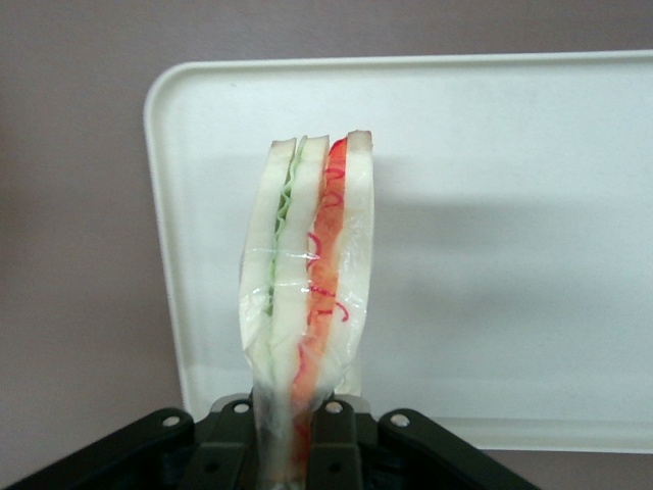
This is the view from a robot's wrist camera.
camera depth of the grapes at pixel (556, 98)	not in this picture
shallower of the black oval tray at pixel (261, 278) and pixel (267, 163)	can't see any black oval tray
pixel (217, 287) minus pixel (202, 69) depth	0.040 m
